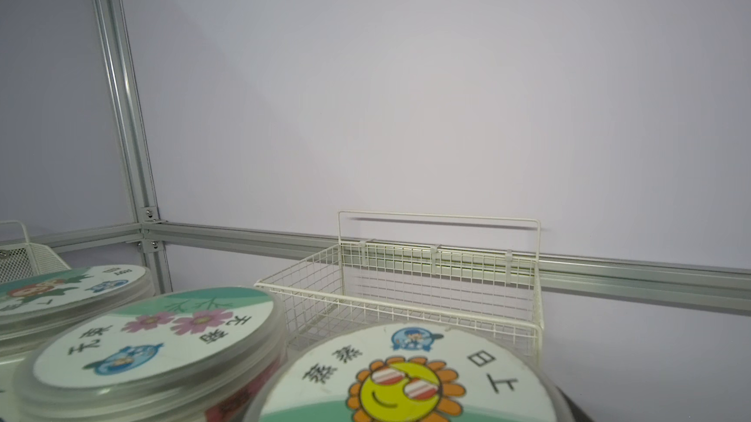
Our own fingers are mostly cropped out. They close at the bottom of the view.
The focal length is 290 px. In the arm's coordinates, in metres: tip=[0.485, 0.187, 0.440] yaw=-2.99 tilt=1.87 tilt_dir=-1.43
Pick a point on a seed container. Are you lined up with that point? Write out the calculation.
Seed container: pixel (407, 411)
Going straight down, the gripper lands at: (406, 403)
Error right in the picture ≈ 0.000 m
Error up in the picture ≈ -0.022 m
Picture right, in the arm's axes = (cos(yaw), sin(yaw)) = (cos(-2.99), sin(-2.99)) = (-0.989, -0.151)
Picture up, in the arm's axes = (-sin(yaw), cos(yaw)) = (0.151, -0.989)
Move = error right × picture right + error up × picture up = 0.000 × (-0.989, -0.151) + (-0.022) × (0.151, -0.989) = (-0.003, 0.022) m
Target = tip + move = (0.485, 0.187) + (-0.003, 0.022) = (0.482, 0.209) m
Distance to move = √((-0.003)² + 0.022²) = 0.022 m
Lined up (within 0.02 m)? 0.022 ≥ 0.02, so no
